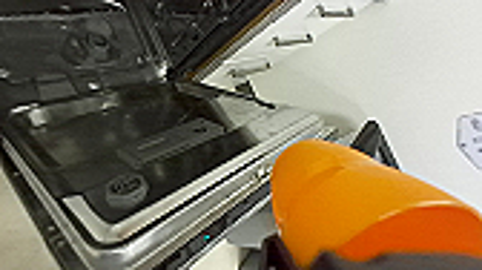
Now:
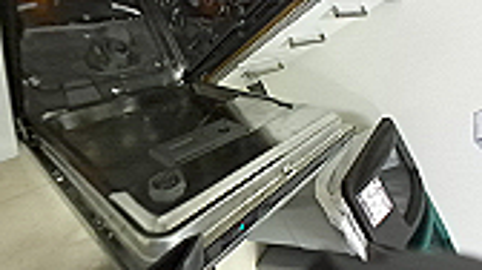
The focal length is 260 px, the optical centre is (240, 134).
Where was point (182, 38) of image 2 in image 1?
[165, 33]
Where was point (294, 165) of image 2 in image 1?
[270, 168]
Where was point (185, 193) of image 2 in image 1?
[145, 199]
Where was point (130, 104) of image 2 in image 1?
[106, 101]
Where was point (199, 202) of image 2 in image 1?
[162, 208]
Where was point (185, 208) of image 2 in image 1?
[144, 214]
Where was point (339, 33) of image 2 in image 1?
[328, 33]
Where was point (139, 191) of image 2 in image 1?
[96, 195]
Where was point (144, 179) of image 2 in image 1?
[104, 182]
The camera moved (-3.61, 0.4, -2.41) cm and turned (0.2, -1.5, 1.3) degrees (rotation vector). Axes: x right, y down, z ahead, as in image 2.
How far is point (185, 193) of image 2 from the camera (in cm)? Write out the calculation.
Match in image 1: (145, 199)
Lens distortion: small
Corrected for the turn = (145, 199) rotated by (-0.2, 1.5, -1.3) degrees = (154, 201)
Disparity in x = 154 - 185 = -31 px
Pixels from centre = 154 - 240 = -86 px
Depth = (focal length * move right - pixels from centre * move ahead) / disparity = (260 * (-3.61) - (-86) * (-2.41)) / (-31) = (-938.6 - 207.26) / (-31) = -1145.86 / (-31) = 37.0 cm
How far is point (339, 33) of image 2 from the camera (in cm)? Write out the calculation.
Match in image 1: (328, 33)
Lens distortion: small
Corrected for the turn = (328, 33) rotated by (-0.2, 1.5, -1.3) degrees = (333, 31)
Disparity in x = 333 - 339 = -6 px, too small to triangulate
Depth: about 104.1 cm
